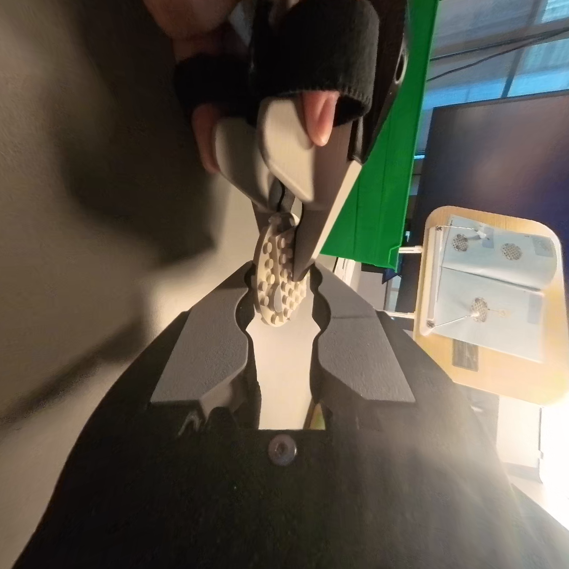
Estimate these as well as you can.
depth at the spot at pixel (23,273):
7.1 cm
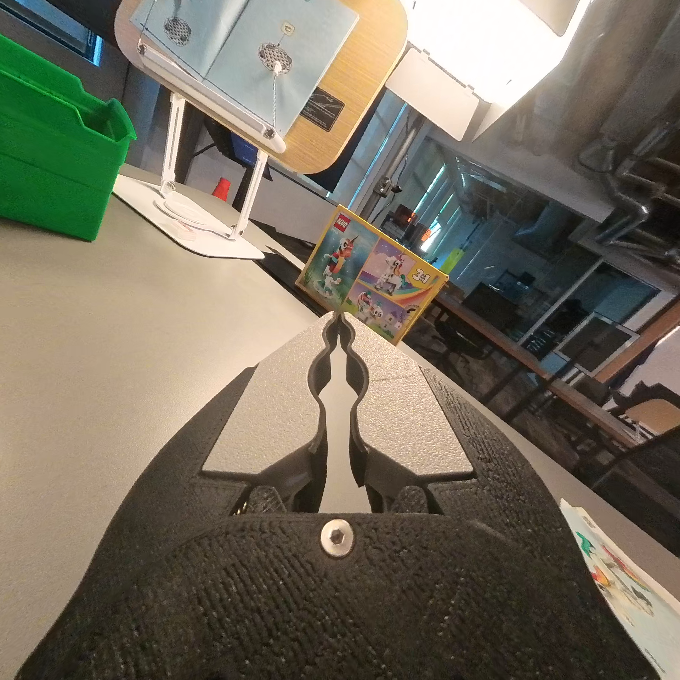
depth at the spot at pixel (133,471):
13.4 cm
